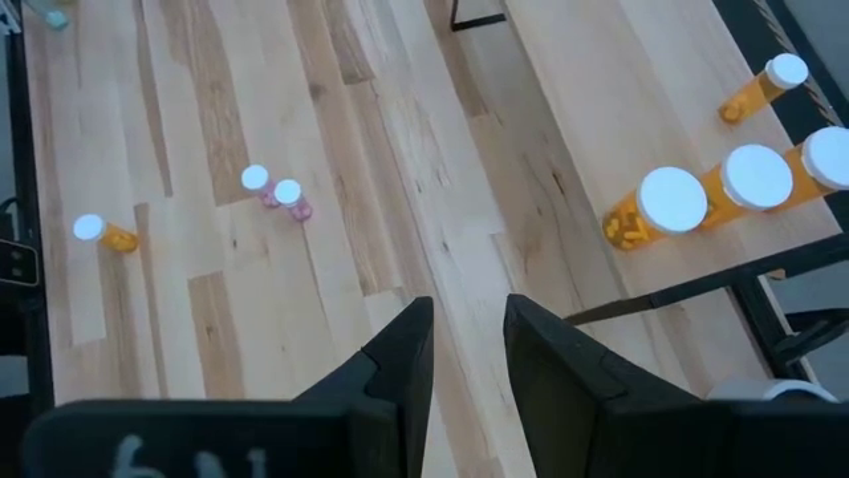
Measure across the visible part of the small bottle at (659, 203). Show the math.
Actual size ~ 7.4 cm
Edge pixels: (602, 222), (703, 190)
Apparent size = sqrt((703 - 602)**2 + (222 - 190)**2) = 106 px
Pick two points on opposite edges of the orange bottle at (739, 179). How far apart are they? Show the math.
Actual size ~ 4.2 cm
Edge pixels: (731, 153), (750, 212)
Apparent size = sqrt((750 - 731)**2 + (212 - 153)**2) = 62 px
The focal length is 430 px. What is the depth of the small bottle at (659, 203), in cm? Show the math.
Depth = focal length * actual size / apparent size = 430 * 7.4 / 106 = 30.0 cm
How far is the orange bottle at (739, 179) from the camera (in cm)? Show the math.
Depth = focal length * actual size / apparent size = 430 * 4.2 / 62 = 29.1 cm
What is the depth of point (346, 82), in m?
0.536
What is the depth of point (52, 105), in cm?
50.8
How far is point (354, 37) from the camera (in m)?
0.555
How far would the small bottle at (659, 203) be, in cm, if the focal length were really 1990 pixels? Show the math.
Depth = focal length * actual size / apparent size = 1990 * 7.4 / 106 = 138.9 cm
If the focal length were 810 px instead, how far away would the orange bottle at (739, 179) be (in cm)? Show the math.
Depth = focal length * actual size / apparent size = 810 * 4.2 / 62 = 54.9 cm
